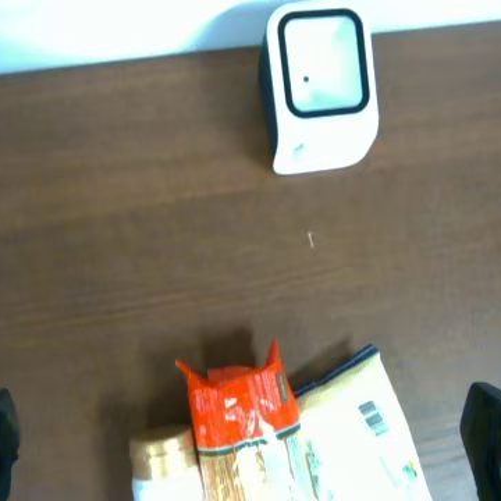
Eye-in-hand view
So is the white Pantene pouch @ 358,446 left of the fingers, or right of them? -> Right
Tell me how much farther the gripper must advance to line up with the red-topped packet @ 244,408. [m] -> Approximately 0.175 m
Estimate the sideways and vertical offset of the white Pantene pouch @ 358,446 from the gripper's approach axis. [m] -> Right by 0.088 m and down by 0.211 m
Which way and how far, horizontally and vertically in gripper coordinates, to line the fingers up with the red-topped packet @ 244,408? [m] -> Right by 0.001 m and down by 0.175 m
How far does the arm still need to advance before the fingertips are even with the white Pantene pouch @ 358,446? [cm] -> Approximately 17.2 cm
